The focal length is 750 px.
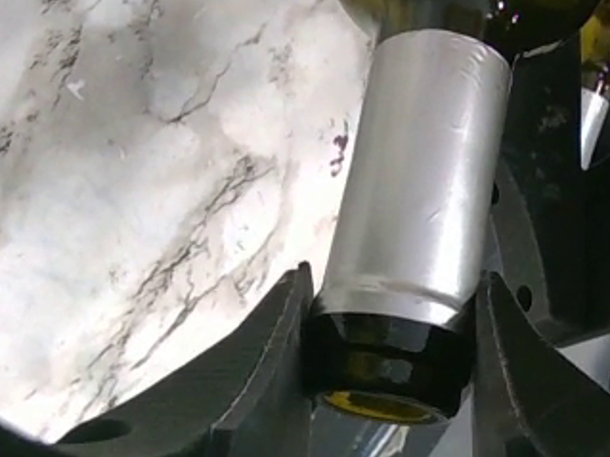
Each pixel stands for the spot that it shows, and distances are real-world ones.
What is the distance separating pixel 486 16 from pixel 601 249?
0.277 ft

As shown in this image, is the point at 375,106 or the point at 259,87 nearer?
the point at 375,106

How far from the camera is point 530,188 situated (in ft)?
0.651

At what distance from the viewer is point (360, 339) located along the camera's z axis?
0.348ft

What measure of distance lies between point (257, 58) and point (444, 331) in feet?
0.640

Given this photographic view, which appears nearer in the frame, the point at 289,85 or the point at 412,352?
the point at 412,352

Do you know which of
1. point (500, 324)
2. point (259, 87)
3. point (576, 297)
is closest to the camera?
point (500, 324)

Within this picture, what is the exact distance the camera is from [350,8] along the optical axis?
166 millimetres

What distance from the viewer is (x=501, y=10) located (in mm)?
142

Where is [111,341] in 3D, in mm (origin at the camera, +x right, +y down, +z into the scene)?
(-63, 37, 266)

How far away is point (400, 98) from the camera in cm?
13.7

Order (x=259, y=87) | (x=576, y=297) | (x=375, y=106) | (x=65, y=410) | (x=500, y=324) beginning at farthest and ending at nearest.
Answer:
1. (x=259, y=87)
2. (x=65, y=410)
3. (x=576, y=297)
4. (x=375, y=106)
5. (x=500, y=324)

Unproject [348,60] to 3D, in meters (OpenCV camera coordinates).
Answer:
(0.019, -0.073, 0.323)

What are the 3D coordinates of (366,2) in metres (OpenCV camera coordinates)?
(0.013, -0.048, 0.158)

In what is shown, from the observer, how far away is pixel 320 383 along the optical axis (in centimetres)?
9.1

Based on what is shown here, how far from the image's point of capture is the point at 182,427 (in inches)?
2.95

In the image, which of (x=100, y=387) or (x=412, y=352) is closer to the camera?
(x=412, y=352)

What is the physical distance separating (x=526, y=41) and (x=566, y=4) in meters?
0.011

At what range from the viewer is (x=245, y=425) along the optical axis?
7.9cm

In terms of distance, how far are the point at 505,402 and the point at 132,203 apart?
0.630ft

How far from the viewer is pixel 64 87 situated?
8.99 inches

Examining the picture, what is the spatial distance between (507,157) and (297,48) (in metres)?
0.126

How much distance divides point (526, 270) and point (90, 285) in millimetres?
139
